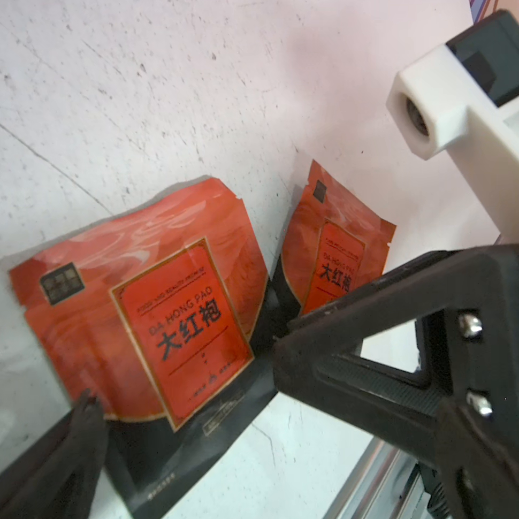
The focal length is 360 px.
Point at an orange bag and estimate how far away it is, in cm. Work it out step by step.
Position in the image: (141, 297)
Opposite edges: (112, 220), (231, 442)
Size in the image = √((231 − 112)² + (442 − 220)²) = 252 px
True size ≈ 8.8 cm
Depth = focal length × true size ÷ size in the image = 360 × 8.8 ÷ 252 = 12.6 cm
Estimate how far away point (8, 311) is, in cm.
9.6
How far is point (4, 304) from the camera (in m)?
0.095
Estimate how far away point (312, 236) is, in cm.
17.7
